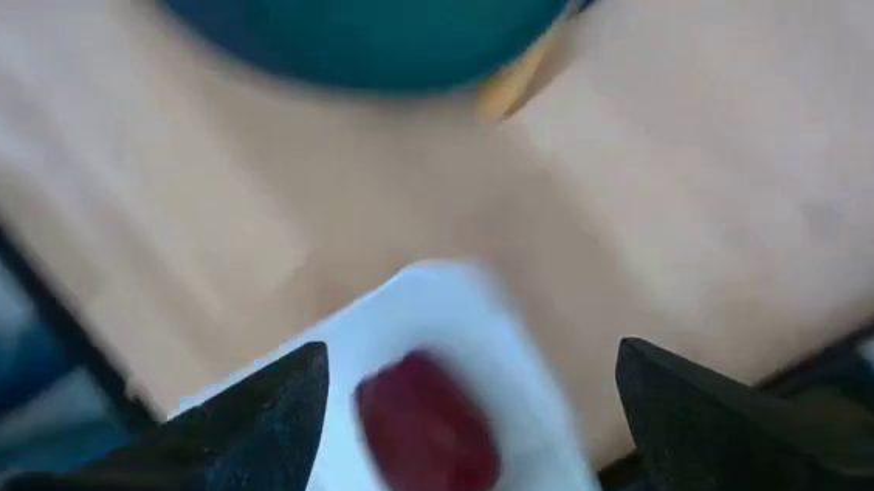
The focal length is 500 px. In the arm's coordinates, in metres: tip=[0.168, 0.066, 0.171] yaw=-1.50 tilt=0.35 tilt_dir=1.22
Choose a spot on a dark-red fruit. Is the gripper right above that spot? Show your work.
Dark-red fruit: pixel (426, 431)
Spot straight below the gripper: (547, 246)
Offset right in the image ≈ -0.049 m
Offset up in the image ≈ -0.088 m
Image right, in the arm's axes = (cos(yaw), sin(yaw)) = (cos(-1.50), sin(-1.50)) = (0.071, -0.997)
Image up, in the arm's axes = (-sin(yaw), cos(yaw)) = (0.997, 0.071)
Move = offset right × image right + offset up × image up = -0.049 × (0.071, -0.997) + (-0.088) × (0.997, 0.071) = (-0.091, 0.043) m
Goal = tip + move = (0.168, 0.066) + (-0.091, 0.043) = (0.077, 0.109) m
Length of the move = √((-0.091)² + 0.043²) = 0.101 m
Lined up (within 0.02 m)? 0.101 ≥ 0.02, so no
